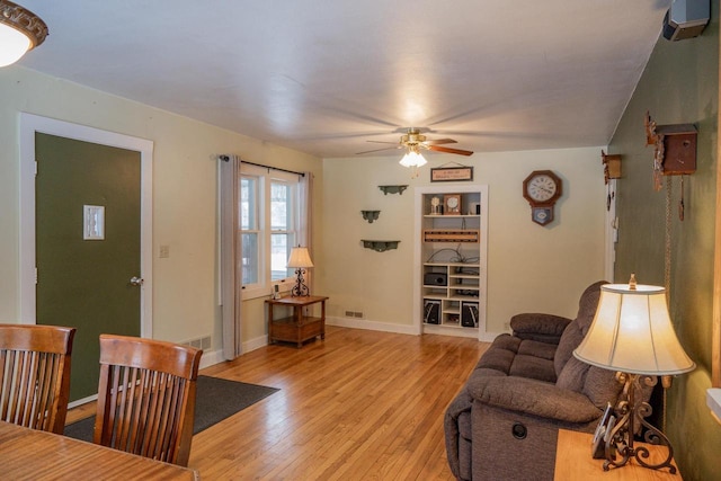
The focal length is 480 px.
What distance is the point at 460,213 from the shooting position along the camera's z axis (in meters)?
6.37

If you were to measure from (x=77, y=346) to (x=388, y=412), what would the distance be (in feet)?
7.95

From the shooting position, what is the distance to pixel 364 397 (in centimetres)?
407

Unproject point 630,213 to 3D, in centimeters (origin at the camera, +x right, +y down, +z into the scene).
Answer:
(198, -20, 350)

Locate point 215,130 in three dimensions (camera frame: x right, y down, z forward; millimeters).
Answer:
(-1494, -1139, 4918)

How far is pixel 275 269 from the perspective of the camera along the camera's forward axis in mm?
6188

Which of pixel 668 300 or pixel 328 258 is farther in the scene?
pixel 328 258

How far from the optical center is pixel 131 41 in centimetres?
264

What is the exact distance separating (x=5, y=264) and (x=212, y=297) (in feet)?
6.59

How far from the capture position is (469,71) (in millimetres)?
3098

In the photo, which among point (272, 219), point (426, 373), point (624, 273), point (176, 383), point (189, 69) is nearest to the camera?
point (176, 383)

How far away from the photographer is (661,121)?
2.36 meters

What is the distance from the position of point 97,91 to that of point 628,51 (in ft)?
12.2

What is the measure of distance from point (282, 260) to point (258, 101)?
2850 mm

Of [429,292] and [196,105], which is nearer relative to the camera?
[196,105]

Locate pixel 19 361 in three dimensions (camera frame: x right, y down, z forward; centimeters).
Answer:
(-130, 46, 182)

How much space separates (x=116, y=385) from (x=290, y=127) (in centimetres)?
361

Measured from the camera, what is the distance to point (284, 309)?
6.09 m

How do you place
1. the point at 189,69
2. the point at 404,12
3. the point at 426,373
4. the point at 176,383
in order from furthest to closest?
the point at 426,373 > the point at 189,69 > the point at 404,12 > the point at 176,383

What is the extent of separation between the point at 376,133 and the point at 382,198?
5.94 feet

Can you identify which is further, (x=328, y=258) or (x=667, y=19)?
(x=328, y=258)

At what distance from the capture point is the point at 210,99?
3842mm

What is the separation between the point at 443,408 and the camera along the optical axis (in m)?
3.82
